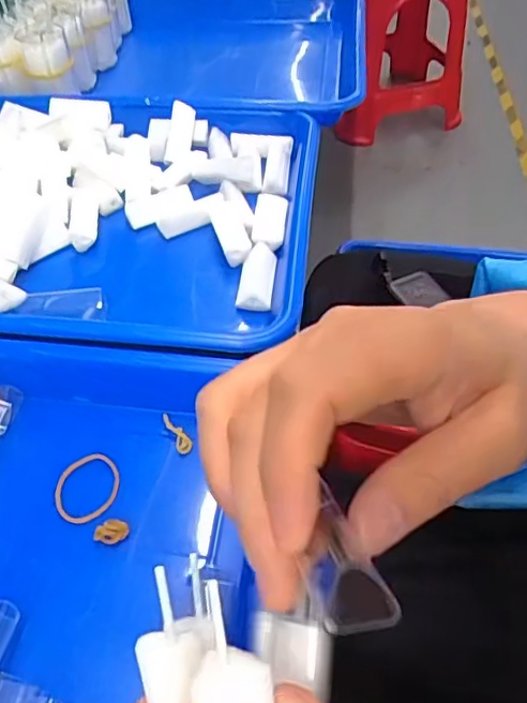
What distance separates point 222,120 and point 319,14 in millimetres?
243

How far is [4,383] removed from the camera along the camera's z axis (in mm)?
322

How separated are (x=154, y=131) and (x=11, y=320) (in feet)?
0.699

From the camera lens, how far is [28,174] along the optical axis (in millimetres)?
435

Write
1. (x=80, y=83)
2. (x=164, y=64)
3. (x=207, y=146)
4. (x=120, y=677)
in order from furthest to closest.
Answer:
1. (x=164, y=64)
2. (x=80, y=83)
3. (x=207, y=146)
4. (x=120, y=677)

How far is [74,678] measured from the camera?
0.239 m

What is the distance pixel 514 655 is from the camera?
29.8 cm

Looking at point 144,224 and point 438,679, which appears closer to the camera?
point 438,679

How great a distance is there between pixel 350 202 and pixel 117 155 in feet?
4.932

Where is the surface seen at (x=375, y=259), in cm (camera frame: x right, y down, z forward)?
(13.3, -10.9, 75.0)

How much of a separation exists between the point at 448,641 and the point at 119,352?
0.216 meters

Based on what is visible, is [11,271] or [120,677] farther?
[11,271]

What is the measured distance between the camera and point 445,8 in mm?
1773

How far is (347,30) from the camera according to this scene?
0.641 m

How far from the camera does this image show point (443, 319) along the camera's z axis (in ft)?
0.605

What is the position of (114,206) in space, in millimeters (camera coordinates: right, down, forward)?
(-105, -102, 435)

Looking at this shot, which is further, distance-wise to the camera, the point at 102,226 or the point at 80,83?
the point at 80,83

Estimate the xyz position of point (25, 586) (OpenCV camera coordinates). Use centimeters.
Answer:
(-10.2, 10.0, 26.5)

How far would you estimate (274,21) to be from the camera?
654mm

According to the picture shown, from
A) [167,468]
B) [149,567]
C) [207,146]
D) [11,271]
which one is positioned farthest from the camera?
[207,146]

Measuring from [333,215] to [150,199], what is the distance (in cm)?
152.4

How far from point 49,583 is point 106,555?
26mm

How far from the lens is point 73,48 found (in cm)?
52.2
